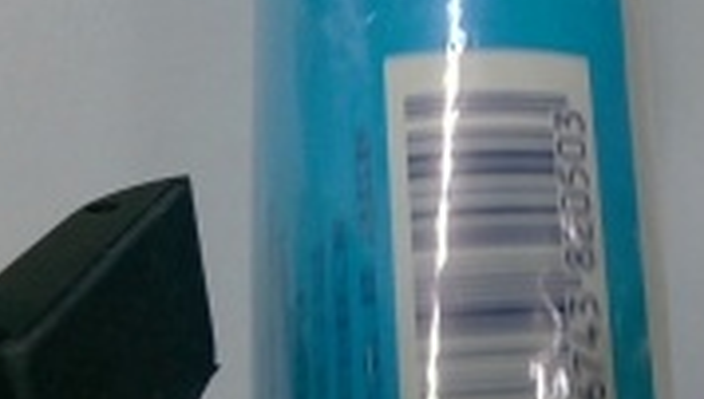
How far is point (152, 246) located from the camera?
0.092m

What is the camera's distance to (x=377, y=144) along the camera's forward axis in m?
0.102

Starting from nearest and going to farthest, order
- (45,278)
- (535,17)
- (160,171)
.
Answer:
1. (45,278)
2. (535,17)
3. (160,171)

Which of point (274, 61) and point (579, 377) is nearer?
point (579, 377)

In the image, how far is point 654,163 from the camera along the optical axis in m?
0.152

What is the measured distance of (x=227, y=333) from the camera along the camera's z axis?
0.152 meters

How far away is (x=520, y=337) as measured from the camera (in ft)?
0.309

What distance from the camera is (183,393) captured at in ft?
0.323

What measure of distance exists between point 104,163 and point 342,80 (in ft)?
0.229

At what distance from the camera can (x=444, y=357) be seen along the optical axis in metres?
0.094

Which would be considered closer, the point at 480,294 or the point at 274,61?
the point at 480,294

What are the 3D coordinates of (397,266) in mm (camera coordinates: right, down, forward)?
(5, 8, 98)

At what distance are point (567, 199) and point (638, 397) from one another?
0.025 m

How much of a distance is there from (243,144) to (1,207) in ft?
0.142

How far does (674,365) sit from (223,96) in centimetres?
9.5

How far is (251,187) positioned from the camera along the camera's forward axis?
0.518ft

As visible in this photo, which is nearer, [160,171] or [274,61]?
[274,61]

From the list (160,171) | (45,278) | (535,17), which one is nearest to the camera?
(45,278)

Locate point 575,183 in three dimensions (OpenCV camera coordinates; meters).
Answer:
(0.026, -0.002, 0.099)

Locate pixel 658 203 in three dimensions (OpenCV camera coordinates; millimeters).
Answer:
(56, 1, 150)

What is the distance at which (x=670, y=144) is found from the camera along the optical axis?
6.07 inches

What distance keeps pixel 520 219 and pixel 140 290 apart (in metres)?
0.042
